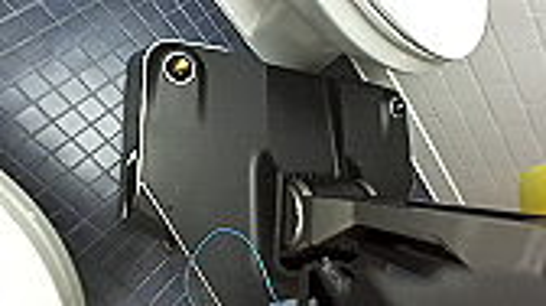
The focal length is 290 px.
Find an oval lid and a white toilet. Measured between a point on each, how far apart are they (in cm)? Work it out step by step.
Oval lid: at (440, 24), depth: about 52.2 cm
White toilet: at (407, 34), depth: about 49.3 cm
Gap in the image plane: about 7.9 cm
Depth gap = 52.2 - 49.3 = 2.9 cm
Distance = sqrt(gap in the image plane^2 + depth gap^2) = sqrt(7.9^2 + 2.9^2) = 8.4 cm
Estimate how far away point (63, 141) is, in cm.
65.9
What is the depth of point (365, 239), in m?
0.400
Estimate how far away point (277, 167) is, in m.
0.514
